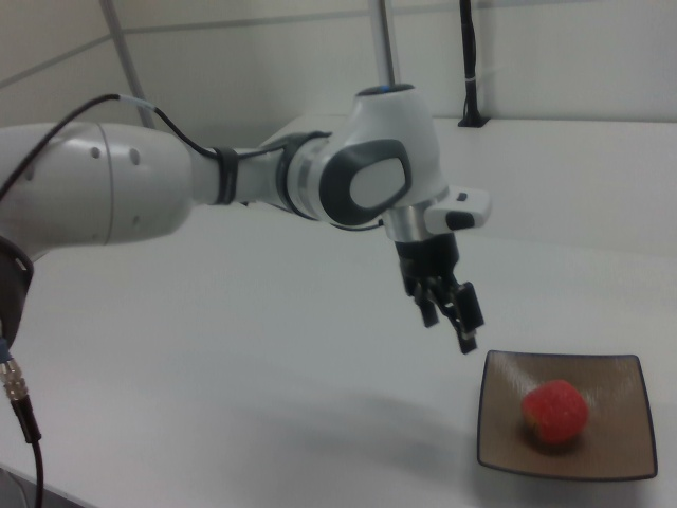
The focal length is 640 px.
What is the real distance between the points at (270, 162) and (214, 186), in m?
0.077
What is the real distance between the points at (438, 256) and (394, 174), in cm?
13.7
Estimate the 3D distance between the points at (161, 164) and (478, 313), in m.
0.416
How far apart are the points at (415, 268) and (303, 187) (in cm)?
18.2
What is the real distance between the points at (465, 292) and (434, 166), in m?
0.154
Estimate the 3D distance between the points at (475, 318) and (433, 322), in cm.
12.0
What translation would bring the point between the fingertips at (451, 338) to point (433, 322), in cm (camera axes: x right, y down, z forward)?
-1.9, -1.7, 3.6
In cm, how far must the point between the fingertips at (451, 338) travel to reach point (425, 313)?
5.0
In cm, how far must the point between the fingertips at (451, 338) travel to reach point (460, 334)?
6.0
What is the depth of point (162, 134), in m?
0.579
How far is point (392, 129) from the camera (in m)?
0.694
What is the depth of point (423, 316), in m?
0.886
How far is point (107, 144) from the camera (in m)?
0.541
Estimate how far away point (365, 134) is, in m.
0.682
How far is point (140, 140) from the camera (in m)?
0.553
